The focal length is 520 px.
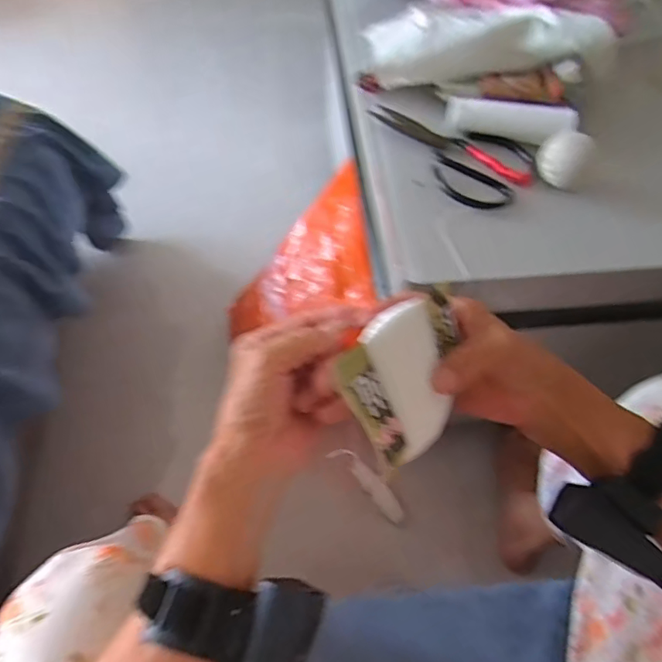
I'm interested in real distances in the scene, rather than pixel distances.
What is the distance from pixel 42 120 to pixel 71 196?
4.26 inches

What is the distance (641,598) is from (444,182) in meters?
0.406

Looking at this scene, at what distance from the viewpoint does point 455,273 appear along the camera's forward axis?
488 mm

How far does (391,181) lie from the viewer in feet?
1.842

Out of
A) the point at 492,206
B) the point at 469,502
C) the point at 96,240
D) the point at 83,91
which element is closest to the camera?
the point at 492,206

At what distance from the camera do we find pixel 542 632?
1.564 feet

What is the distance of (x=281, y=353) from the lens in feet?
1.057

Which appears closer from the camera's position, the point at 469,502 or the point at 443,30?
the point at 443,30

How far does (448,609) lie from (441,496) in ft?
0.892

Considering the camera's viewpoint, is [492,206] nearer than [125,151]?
Yes

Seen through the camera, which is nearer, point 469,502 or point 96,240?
point 469,502

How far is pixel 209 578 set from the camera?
29.6 centimetres

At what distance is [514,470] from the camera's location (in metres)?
0.733

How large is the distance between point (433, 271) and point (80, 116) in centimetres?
179.2

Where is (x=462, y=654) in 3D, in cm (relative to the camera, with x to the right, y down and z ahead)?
(11.7, 28.6, 46.3)

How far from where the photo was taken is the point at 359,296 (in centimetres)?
60.7

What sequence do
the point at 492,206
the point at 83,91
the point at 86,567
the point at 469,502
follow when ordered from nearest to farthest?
1. the point at 86,567
2. the point at 492,206
3. the point at 469,502
4. the point at 83,91

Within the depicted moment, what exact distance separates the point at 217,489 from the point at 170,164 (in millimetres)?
1818

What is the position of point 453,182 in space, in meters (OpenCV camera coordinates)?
(0.129, -0.156, 0.552)

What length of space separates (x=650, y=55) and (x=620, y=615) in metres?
0.595

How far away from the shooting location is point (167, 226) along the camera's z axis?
6.453 feet

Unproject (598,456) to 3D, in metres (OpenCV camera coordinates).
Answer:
(0.178, 0.084, 0.348)

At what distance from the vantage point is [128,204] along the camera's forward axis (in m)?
1.934
